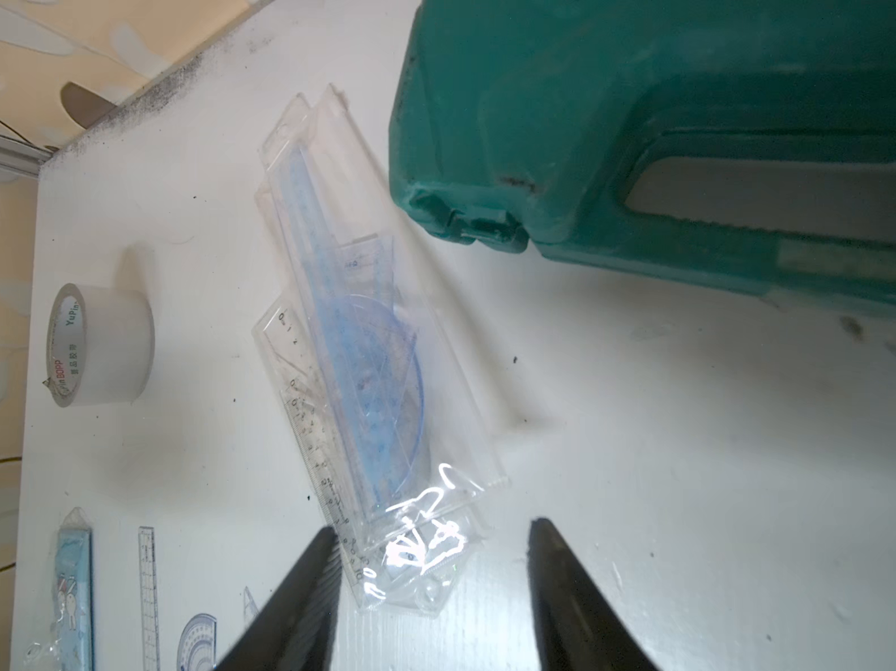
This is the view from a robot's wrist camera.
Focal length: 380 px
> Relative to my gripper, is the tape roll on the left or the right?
Pretty sure it's left.
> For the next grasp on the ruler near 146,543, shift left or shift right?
My answer: left.
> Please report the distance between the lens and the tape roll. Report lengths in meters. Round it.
That's 0.30 meters.
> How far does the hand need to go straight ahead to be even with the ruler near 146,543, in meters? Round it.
Roughly 0.14 meters.
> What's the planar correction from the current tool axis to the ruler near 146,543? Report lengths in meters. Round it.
You'd move 0.23 meters left and 0.19 meters down.
